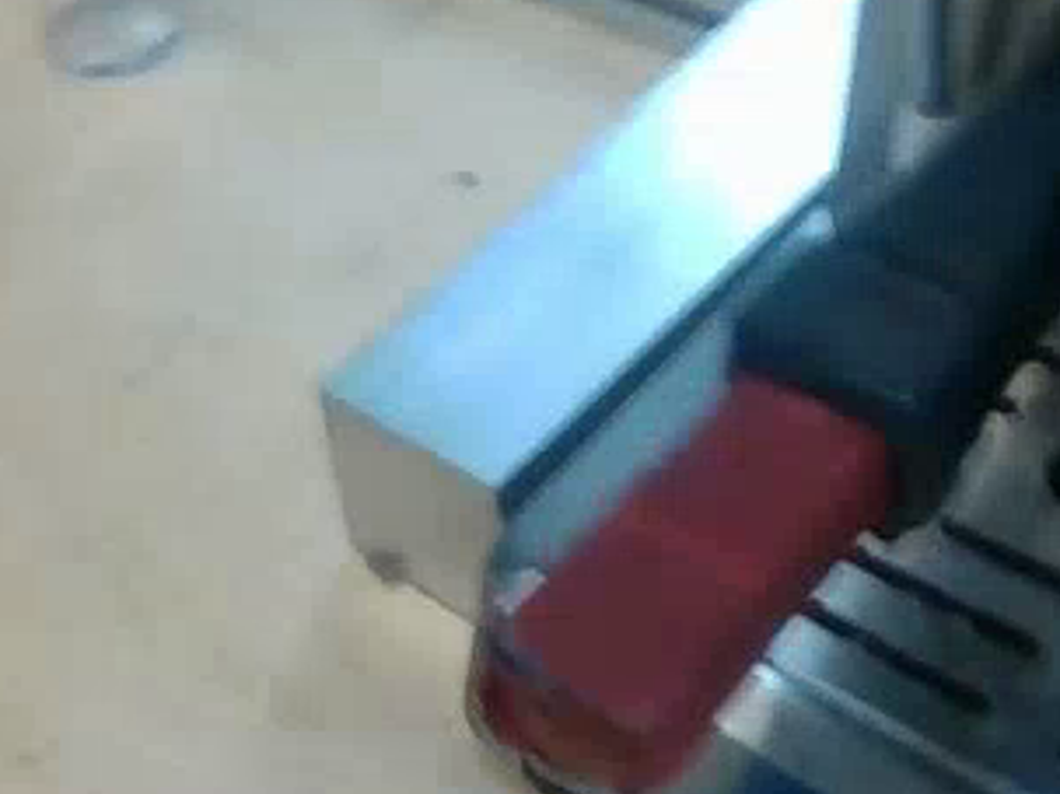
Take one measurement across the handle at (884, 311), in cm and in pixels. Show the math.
Real size ≈ 2.6 cm
Opposite edges: (812, 249), (992, 404)
Apparent size = √((992 − 812)² + (404 − 249)²) = 238 px
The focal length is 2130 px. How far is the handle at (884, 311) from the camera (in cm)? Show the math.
Depth = focal length × real size ÷ apparent size = 2130 × 2.6 ÷ 238 = 23.3 cm
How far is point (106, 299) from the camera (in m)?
0.555
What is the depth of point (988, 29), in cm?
40.4
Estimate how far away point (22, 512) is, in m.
0.511
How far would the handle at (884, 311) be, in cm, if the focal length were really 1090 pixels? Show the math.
Depth = focal length × real size ÷ apparent size = 1090 × 2.6 ÷ 238 = 11.9 cm
